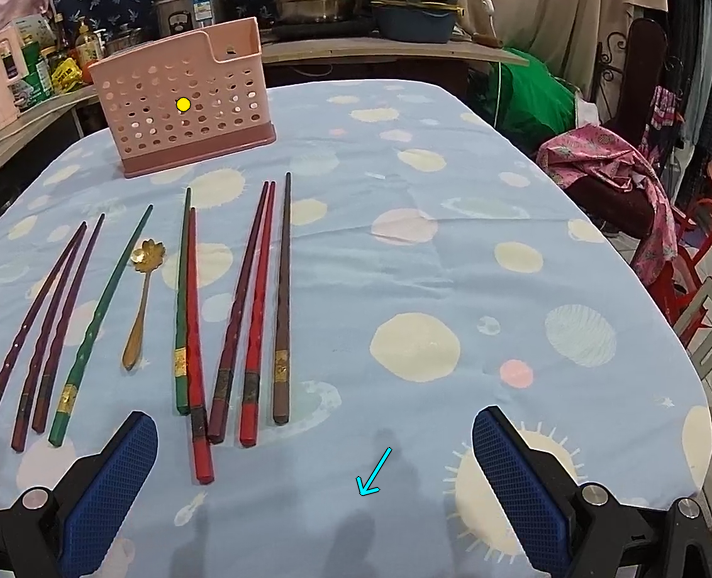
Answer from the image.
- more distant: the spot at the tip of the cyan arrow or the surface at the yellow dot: the surface at the yellow dot
